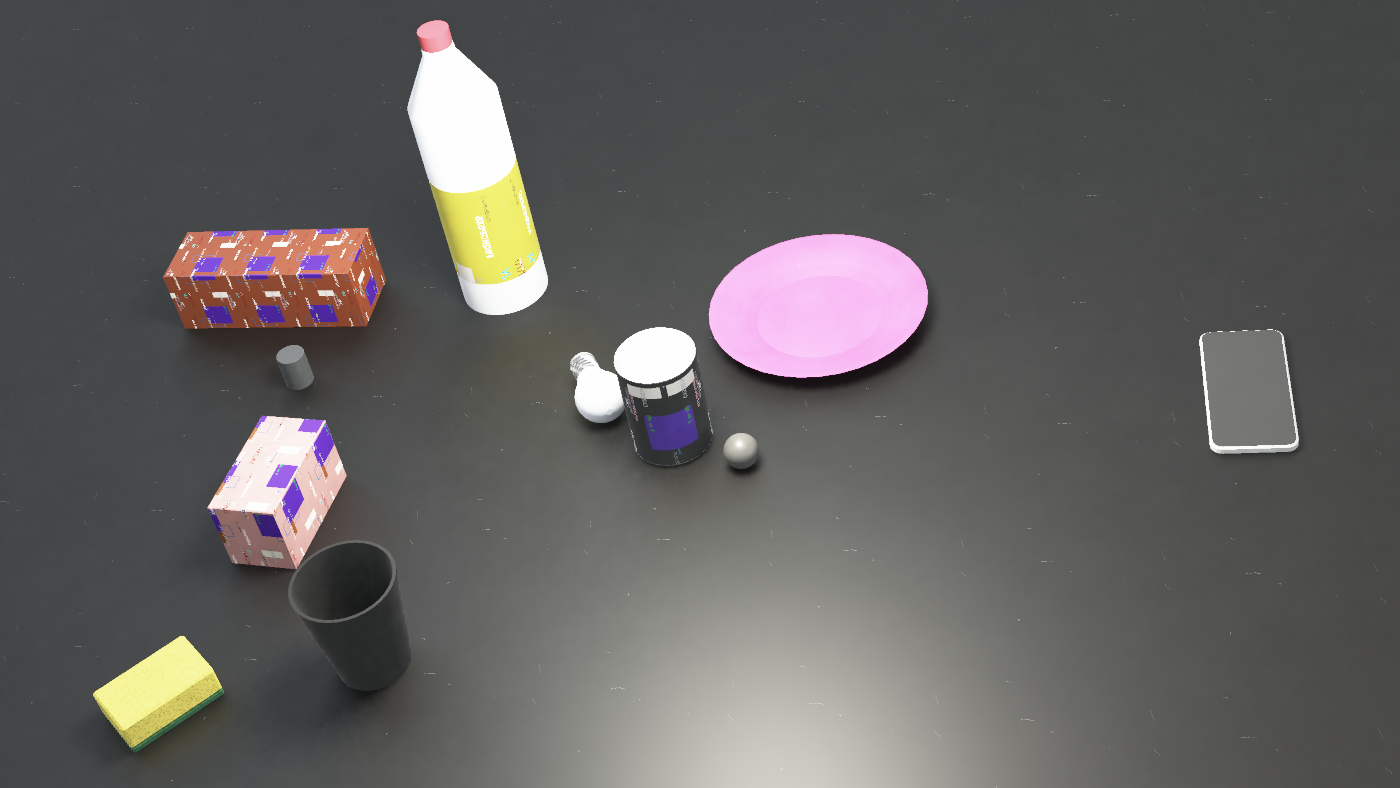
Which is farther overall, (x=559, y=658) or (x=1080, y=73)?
(x=1080, y=73)

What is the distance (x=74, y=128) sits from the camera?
2410 millimetres

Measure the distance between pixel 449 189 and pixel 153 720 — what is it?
0.576 metres

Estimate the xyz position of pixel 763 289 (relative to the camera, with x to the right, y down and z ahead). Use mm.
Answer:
(63, -103, 1968)

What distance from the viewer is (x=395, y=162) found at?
2.248 meters

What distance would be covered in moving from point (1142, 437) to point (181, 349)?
0.978 meters

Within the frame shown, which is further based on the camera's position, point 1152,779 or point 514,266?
point 514,266

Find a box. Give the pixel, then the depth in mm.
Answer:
[276, 278], 2009 mm

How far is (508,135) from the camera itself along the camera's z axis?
1920 mm

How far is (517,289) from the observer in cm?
200.0

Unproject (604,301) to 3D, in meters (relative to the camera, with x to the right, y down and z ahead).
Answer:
(-0.096, -0.093, 2.006)

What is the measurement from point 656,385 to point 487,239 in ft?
1.001

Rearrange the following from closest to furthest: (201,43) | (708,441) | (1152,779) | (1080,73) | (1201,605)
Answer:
(1152,779) < (1201,605) < (708,441) < (1080,73) < (201,43)

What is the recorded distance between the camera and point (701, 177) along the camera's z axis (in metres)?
2.136

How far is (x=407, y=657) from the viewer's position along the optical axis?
1.678 meters

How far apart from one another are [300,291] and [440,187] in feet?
0.673

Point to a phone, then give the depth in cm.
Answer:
(1248, 392), 175.8 cm

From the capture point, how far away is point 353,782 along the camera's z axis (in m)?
1.602

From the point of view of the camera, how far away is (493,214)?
1935mm
